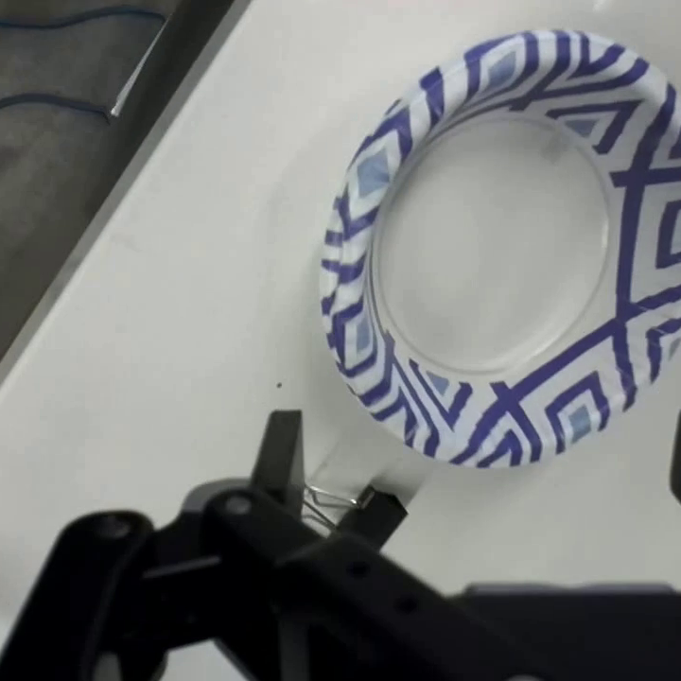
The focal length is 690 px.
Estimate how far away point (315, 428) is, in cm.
28.5
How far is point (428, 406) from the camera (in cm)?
25.7
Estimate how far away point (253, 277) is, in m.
0.25
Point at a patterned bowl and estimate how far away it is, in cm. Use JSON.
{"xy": [502, 417], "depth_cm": 26.7}
